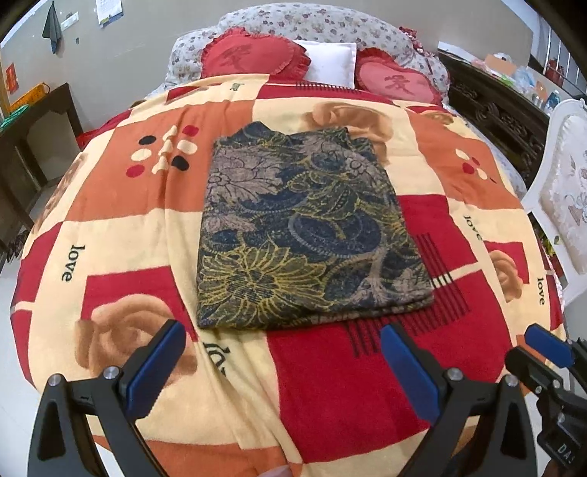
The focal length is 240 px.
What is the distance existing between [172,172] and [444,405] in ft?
1.165

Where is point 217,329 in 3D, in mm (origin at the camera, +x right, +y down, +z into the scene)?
(-64, 76, 181)

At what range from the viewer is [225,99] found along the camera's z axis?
1.257 ft

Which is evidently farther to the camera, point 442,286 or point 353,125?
point 353,125

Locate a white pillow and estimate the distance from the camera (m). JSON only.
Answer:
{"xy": [331, 62], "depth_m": 0.701}

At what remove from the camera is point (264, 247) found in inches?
7.91

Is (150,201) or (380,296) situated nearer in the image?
(380,296)

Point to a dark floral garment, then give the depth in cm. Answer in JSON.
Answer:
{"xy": [304, 227], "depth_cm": 21.3}

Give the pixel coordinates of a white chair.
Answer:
(569,177)

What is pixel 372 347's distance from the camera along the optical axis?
174 mm

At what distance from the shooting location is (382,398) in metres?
0.143

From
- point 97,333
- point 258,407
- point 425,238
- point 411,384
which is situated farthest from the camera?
point 425,238

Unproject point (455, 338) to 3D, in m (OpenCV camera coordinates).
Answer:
(0.162, 0.094, 0.175)

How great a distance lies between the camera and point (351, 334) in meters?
0.182

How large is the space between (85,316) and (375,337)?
0.290m

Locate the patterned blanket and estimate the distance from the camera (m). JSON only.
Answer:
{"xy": [120, 231], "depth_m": 0.235}

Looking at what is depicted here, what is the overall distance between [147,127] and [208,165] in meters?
0.193

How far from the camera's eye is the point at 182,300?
194 millimetres

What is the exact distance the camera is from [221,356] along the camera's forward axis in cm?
16.0

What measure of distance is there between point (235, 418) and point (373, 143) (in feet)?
1.298

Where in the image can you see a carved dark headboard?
(500, 112)

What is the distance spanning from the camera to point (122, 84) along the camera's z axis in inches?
36.98
